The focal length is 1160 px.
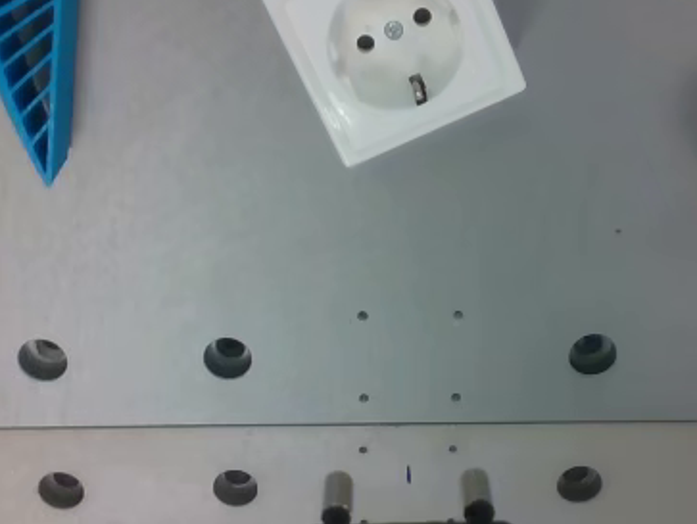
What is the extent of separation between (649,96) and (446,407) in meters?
0.140

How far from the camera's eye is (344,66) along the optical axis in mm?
355

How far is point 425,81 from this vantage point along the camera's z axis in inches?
14.24

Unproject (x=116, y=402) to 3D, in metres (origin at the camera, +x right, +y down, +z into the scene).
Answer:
(-0.090, 0.054, 0.451)

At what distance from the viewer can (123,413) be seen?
45.3cm

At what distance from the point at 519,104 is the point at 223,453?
7.05 inches

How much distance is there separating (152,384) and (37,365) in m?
0.043

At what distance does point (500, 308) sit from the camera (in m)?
0.435

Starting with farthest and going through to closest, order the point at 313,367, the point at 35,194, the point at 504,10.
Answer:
the point at 313,367 → the point at 35,194 → the point at 504,10

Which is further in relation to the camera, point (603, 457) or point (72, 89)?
point (603, 457)

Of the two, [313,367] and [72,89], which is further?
[313,367]

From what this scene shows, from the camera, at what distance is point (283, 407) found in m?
0.452

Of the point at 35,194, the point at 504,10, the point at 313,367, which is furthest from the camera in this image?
the point at 313,367

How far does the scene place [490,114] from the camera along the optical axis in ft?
1.328

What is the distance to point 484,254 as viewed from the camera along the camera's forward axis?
0.426 metres

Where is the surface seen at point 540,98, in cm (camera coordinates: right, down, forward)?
(6.6, -5.6, 40.3)

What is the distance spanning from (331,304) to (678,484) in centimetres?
16.3

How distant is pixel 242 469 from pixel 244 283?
0.272ft

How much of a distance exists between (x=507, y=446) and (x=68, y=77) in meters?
0.216

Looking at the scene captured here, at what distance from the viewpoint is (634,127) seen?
0.407 m

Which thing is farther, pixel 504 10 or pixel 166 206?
pixel 166 206

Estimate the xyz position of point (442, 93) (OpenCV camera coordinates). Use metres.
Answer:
(0.028, -0.050, 0.350)

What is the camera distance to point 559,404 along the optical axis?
45.2cm
